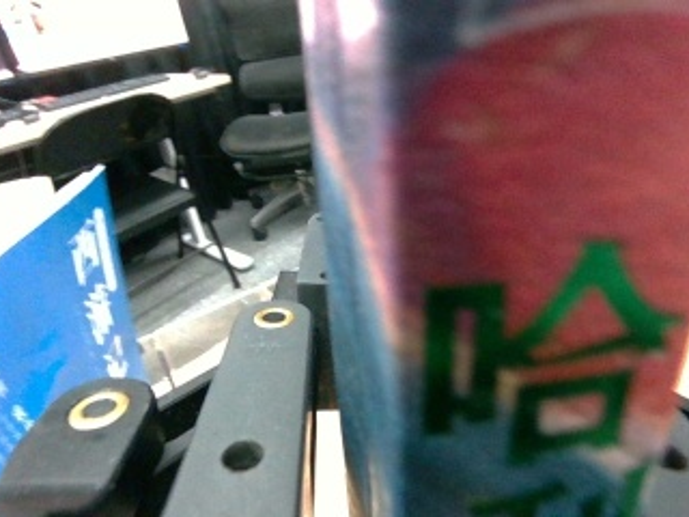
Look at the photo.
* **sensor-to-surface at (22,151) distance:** 1.5 m
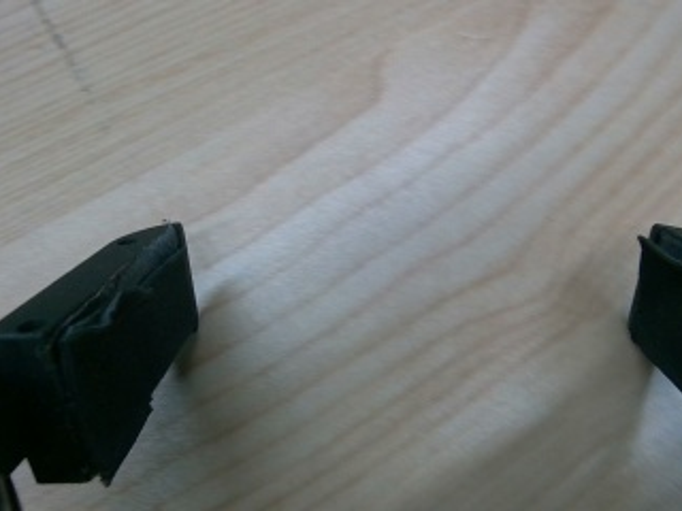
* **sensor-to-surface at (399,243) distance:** 0.1 m
